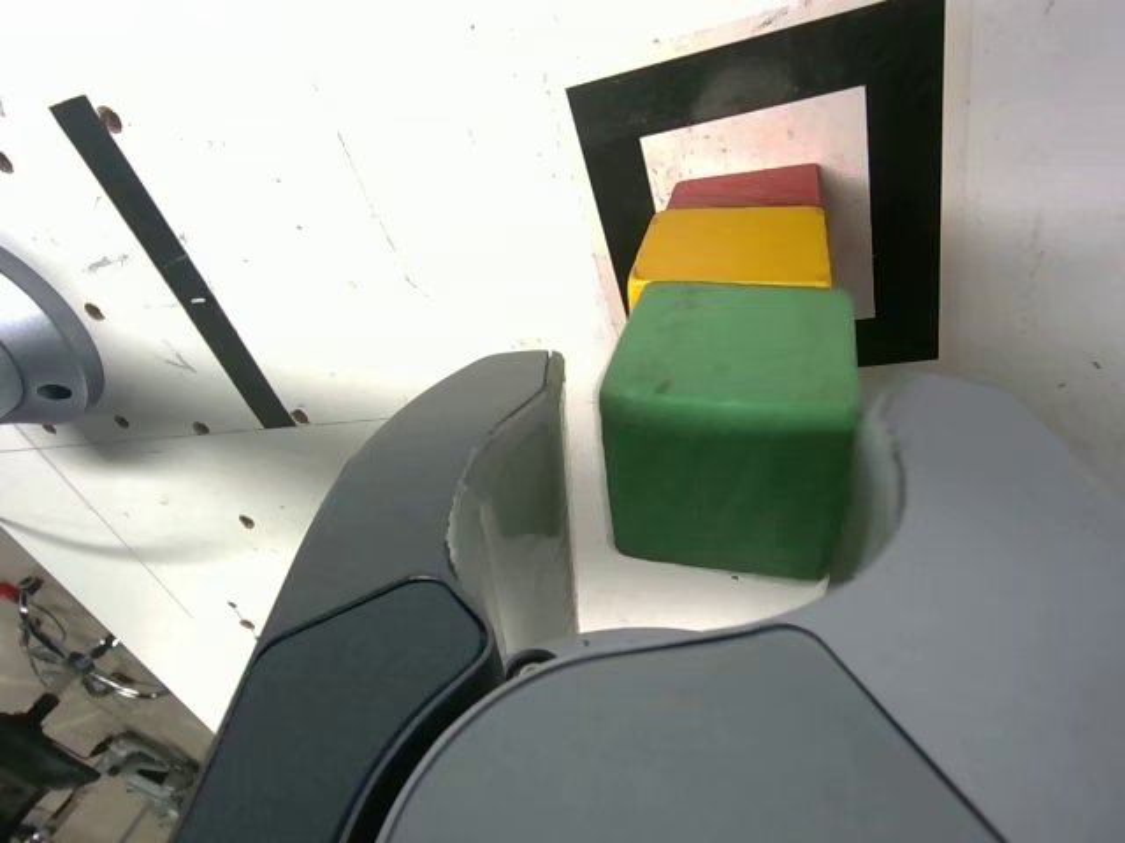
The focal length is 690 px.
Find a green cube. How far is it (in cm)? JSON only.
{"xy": [728, 403], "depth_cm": 10.8}
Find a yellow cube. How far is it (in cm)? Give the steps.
Position in the image: (776, 246)
Opposite edges: (637, 259), (826, 240)
Size in the image = sqrt((826 - 637)^2 + (259 - 240)^2) = 190 px
Actual size ≈ 4.1 cm
Depth = focal length * actual size / size in the image = 690 * 4.1 / 190 = 14.9 cm
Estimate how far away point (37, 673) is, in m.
2.394
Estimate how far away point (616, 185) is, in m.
0.213
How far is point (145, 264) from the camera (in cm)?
28.4
